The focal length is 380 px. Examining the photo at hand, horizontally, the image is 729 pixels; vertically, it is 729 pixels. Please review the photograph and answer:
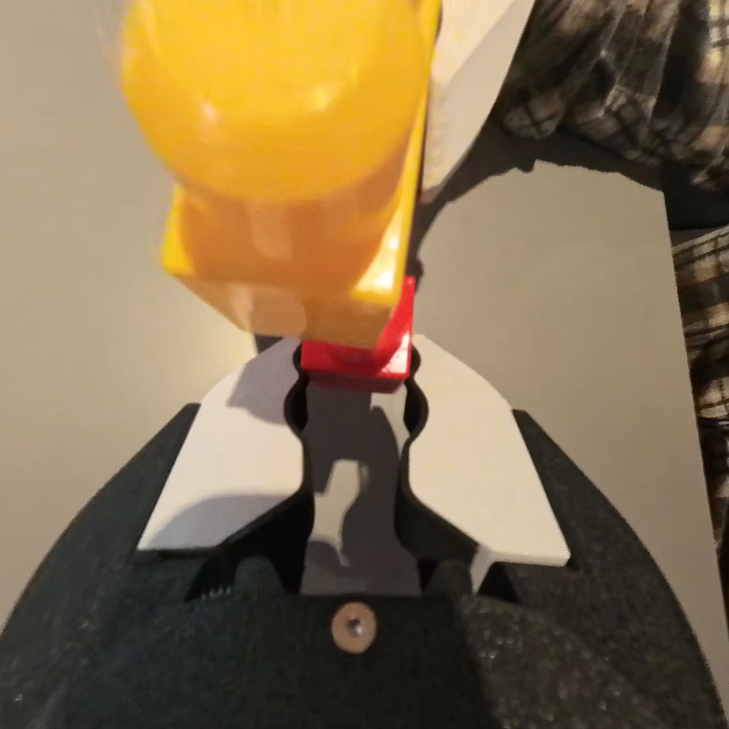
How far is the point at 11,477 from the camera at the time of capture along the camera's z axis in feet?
0.555

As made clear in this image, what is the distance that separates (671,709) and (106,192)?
0.276 meters

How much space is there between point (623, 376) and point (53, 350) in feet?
1.084

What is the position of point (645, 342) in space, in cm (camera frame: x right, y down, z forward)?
(19.0, -1.5, 25.9)

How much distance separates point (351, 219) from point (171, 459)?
0.063m

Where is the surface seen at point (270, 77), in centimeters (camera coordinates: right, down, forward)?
(-0.8, -2.5, 3.2)

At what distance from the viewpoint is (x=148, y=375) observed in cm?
19.0

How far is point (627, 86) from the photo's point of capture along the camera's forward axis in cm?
22.4

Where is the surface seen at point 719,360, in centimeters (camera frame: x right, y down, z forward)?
(27.3, -0.4, 29.5)

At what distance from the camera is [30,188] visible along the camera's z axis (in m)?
0.197

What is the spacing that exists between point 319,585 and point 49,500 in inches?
5.20

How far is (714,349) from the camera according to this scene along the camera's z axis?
12.07 inches

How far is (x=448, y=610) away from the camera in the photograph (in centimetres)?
5.1

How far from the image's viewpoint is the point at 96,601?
5.4 cm

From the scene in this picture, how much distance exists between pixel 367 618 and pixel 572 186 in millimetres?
315

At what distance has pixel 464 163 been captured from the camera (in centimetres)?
26.0

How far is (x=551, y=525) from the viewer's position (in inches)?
2.65

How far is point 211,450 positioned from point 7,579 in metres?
0.166
